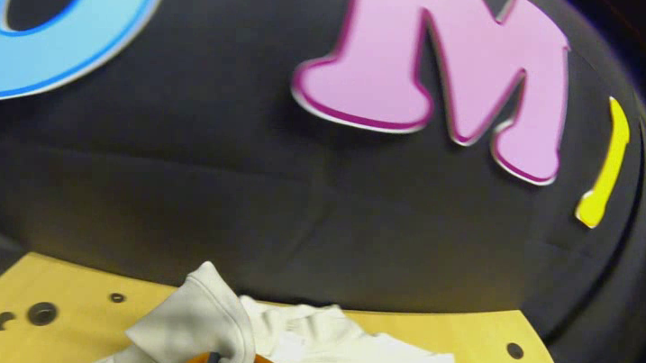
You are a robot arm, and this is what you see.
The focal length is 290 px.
[request] State how much farther from the camera pixel (307, 340) is than pixel (363, 95). Report lengths in m. Roughly is fine. Tell me briefly.
[reply] 0.10 m, approximately.
[request] the depth at pixel (46, 49) (m)? Roughly is fine. Tell me briefly.
[reply] Close to 0.14 m.
[request] In the actual world, pixel (416, 333) is how far from pixel (169, 162) (m)? Roughly is fine. Tell me briefly.
[reply] I get 0.47 m.
